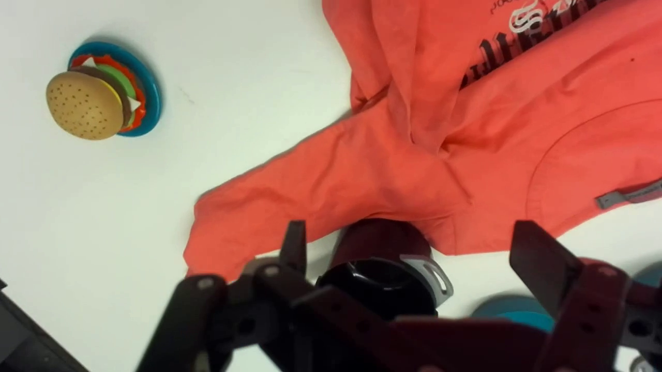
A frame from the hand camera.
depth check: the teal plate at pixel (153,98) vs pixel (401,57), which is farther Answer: the teal plate at pixel (153,98)
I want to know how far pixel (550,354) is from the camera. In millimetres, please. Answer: 74 millimetres
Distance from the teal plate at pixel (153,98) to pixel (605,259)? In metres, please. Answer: 0.500 metres
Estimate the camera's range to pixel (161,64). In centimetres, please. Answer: 37.8 centimetres
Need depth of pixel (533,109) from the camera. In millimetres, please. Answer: 336 millimetres
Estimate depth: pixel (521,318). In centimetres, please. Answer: 43.1 centimetres
